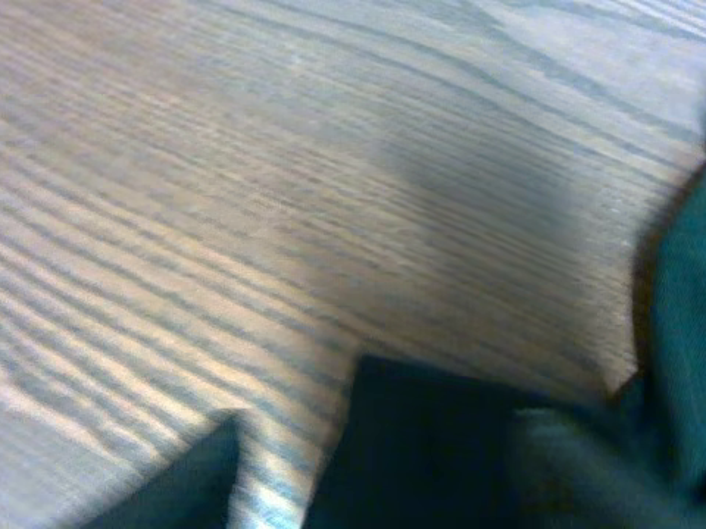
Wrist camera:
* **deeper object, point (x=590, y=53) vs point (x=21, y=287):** point (x=590, y=53)
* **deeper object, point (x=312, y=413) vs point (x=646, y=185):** point (x=646, y=185)
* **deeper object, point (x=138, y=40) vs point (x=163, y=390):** point (x=138, y=40)
